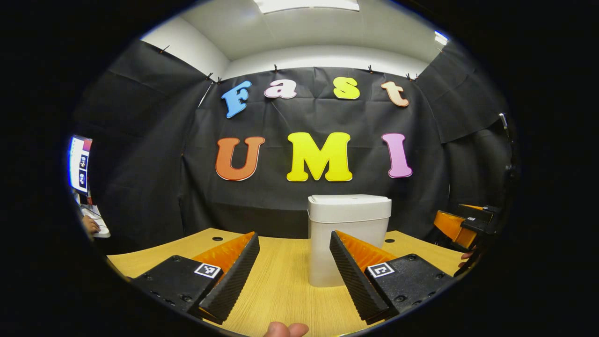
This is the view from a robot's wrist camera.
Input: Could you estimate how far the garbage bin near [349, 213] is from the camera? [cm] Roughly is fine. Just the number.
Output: 27
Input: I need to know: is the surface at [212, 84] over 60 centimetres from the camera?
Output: Yes
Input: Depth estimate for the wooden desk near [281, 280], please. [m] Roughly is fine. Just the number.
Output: 0.31
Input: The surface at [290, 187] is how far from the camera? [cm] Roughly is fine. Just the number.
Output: 72
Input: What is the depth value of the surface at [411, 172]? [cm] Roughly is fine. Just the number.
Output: 67
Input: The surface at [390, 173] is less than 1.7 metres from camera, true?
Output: Yes
